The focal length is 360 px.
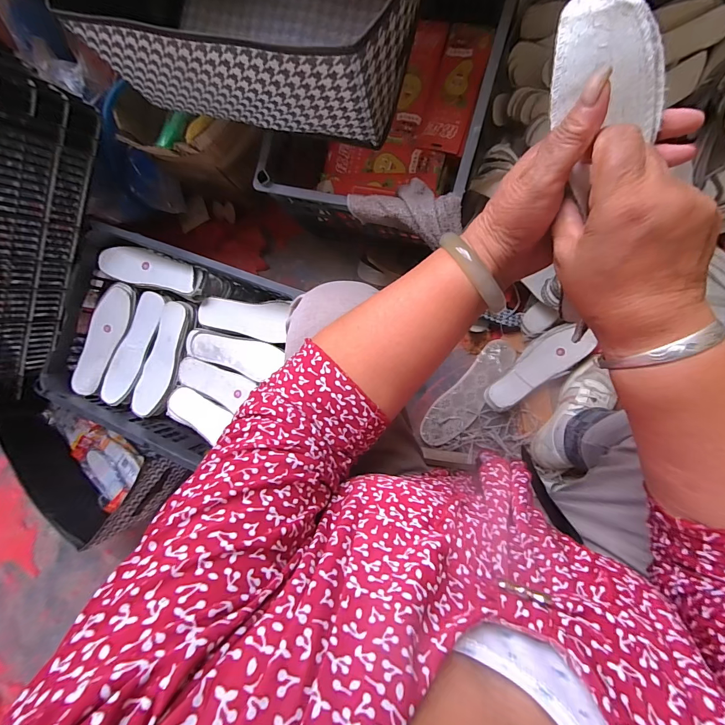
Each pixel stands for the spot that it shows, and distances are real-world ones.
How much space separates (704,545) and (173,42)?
0.692 meters

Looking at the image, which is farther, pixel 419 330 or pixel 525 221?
pixel 419 330

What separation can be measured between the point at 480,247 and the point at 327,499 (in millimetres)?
213

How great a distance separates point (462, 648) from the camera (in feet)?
0.643

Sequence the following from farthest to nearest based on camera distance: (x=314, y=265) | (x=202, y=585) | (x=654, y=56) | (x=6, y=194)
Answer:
1. (x=314, y=265)
2. (x=6, y=194)
3. (x=654, y=56)
4. (x=202, y=585)

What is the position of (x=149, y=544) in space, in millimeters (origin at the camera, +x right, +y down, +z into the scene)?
(-114, 97, 197)

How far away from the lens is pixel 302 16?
55.5 centimetres

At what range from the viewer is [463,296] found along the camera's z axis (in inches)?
10.26

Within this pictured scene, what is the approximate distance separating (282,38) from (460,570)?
76.0cm

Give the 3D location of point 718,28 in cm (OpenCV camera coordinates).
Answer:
(57.1, -53.7, 54.8)

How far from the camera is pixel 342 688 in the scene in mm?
157

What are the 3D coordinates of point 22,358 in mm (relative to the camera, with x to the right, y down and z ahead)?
(-683, -10, 722)

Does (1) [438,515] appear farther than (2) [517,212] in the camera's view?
Yes

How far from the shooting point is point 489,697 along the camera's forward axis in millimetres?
180

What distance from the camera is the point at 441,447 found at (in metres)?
0.787

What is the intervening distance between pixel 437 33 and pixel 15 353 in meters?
1.096

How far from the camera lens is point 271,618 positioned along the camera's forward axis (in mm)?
175

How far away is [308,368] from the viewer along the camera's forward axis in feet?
0.928

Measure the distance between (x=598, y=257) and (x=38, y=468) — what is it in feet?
3.937

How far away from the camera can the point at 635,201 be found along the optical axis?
0.178m

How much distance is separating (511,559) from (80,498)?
122.1cm

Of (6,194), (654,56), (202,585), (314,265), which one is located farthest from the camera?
(314,265)
